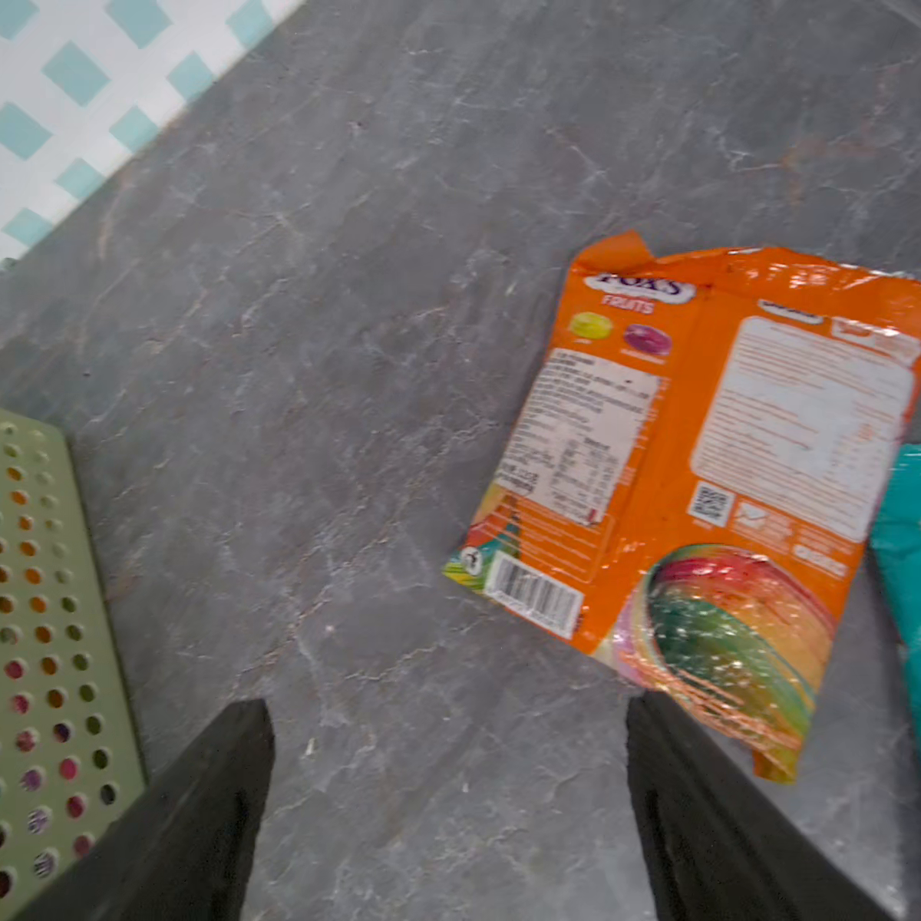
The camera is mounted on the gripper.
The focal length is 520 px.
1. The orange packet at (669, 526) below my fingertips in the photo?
No.
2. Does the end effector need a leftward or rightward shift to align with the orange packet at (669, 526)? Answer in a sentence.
Aligning the TCP with the orange packet at (669, 526) requires a shift to the right.
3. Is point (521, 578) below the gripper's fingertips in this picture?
No.
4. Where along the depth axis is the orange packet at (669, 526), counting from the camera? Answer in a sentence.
Measured from the camera, the orange packet at (669, 526) is 185 millimeters away.
